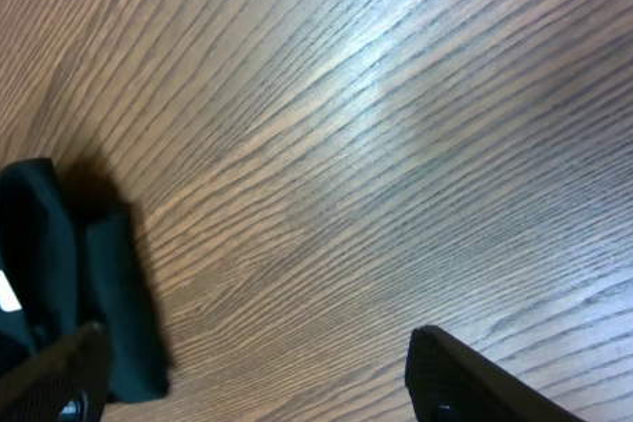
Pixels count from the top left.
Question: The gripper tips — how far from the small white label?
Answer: approx. 27.5 centimeters

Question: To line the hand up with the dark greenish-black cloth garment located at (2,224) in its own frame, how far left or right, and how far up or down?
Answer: left: 17.5 centimeters, down: 8.0 centimeters

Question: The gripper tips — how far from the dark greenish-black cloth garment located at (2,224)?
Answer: approx. 27.0 centimeters

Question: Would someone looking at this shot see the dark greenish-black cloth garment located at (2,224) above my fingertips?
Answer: yes

